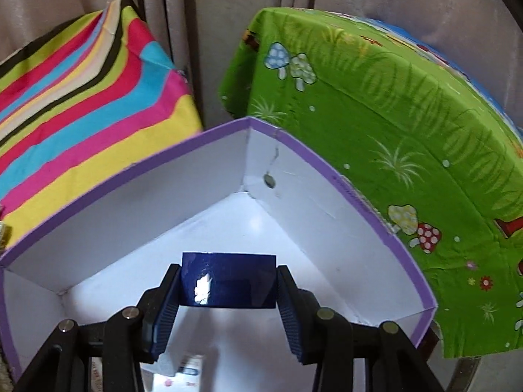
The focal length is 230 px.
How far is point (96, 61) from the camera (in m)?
0.331
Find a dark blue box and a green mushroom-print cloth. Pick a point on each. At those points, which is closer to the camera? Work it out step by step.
Dark blue box: at (228, 280), depth ≈ 10.3 cm
Green mushroom-print cloth: at (392, 108), depth ≈ 21.7 cm
Comparison: 10.3 < 21.7
Closer to the camera: dark blue box
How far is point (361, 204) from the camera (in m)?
0.157
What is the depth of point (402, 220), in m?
0.292
